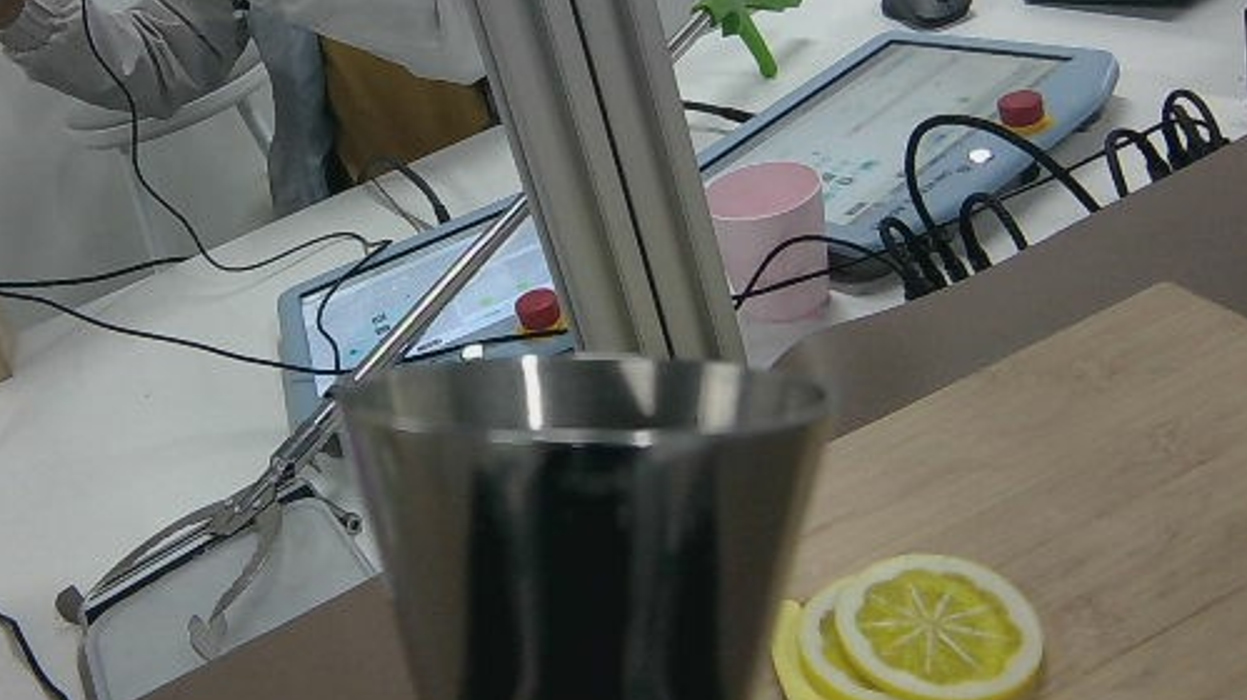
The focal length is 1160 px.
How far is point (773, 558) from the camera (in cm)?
16.4
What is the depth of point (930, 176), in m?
0.778
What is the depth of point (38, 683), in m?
0.635
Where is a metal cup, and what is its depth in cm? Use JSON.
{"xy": [586, 518], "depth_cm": 14.8}
